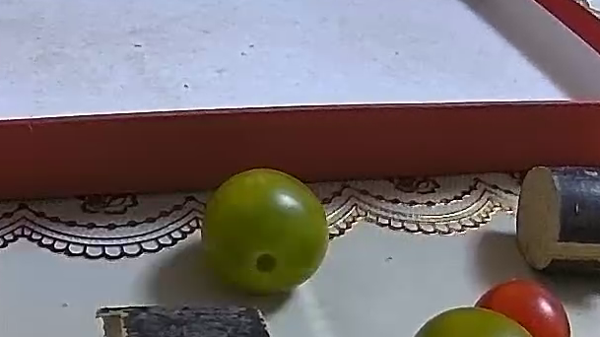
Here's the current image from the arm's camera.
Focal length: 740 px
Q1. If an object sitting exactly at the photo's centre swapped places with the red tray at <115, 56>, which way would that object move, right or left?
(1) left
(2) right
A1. 1

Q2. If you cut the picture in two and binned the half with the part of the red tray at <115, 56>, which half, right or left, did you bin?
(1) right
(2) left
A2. 2

